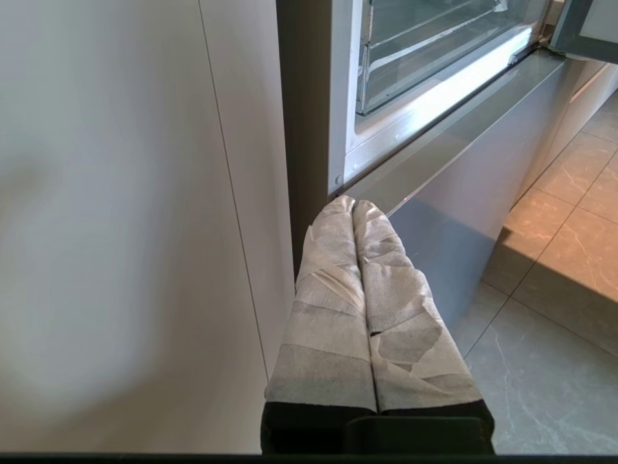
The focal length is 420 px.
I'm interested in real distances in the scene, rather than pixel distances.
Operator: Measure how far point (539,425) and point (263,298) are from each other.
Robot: around 37.8 in
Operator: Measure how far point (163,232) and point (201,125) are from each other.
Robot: around 3.4 in
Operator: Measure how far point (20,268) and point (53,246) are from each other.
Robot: around 1.0 in
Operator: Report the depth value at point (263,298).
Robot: around 18.5 in
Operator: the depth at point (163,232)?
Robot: around 12.4 in
